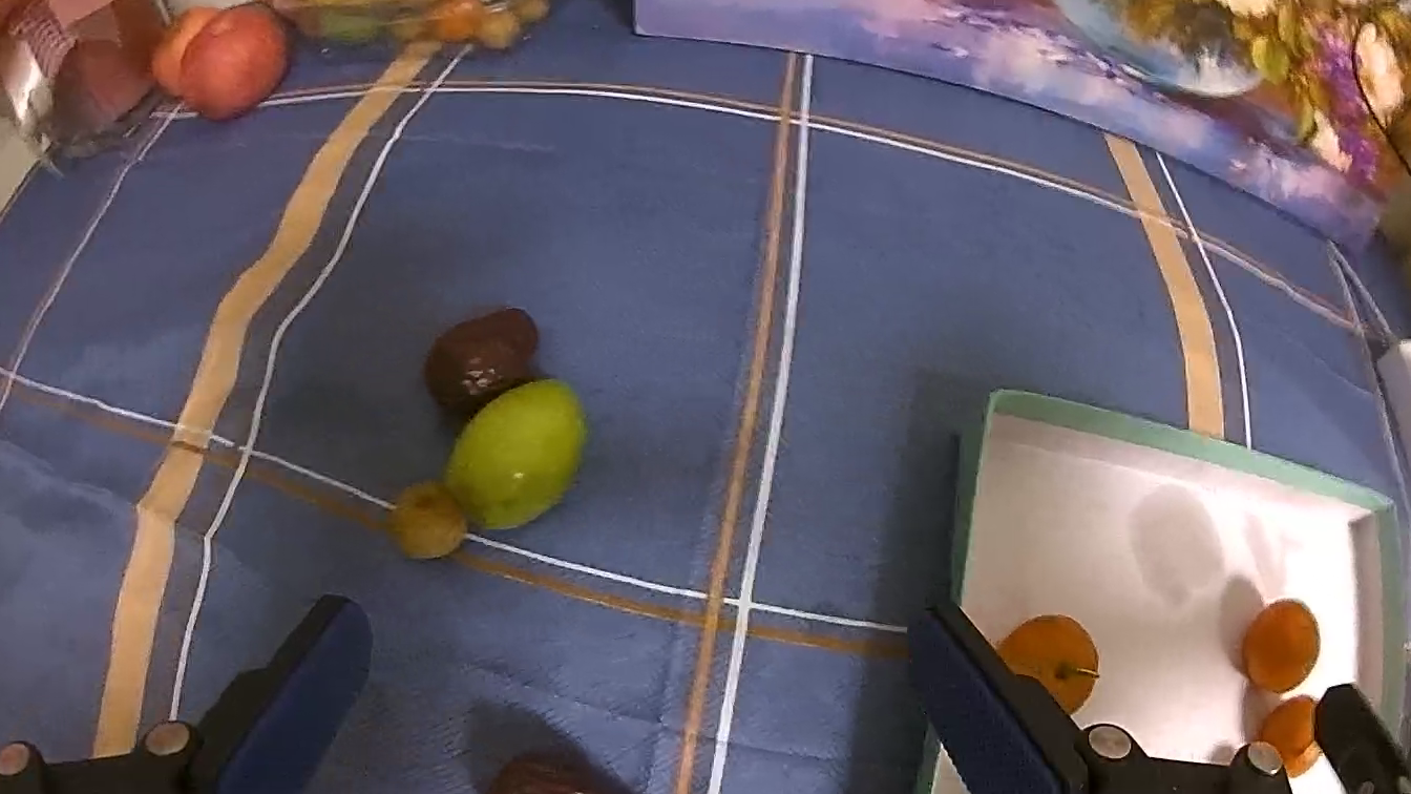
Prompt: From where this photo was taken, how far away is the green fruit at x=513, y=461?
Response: 0.186 m or so.

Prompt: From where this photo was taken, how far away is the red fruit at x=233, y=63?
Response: 0.295 m or so.

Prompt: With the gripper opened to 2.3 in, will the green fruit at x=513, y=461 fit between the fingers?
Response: Yes

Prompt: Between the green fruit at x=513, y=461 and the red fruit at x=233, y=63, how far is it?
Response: I get 0.326 m.

